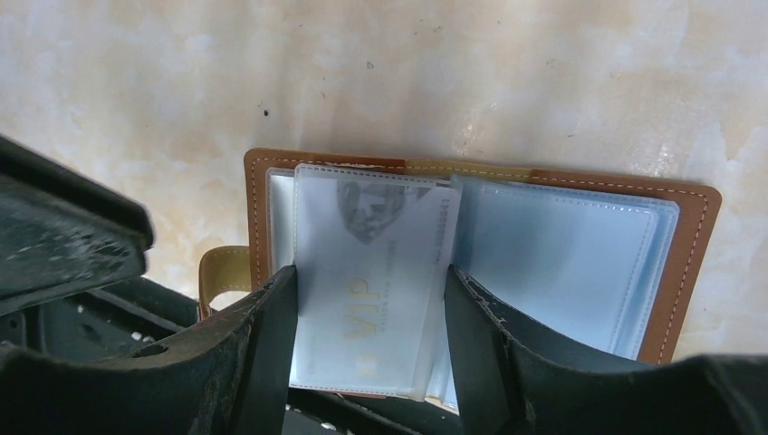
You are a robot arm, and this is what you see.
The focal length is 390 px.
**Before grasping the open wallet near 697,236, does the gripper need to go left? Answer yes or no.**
No

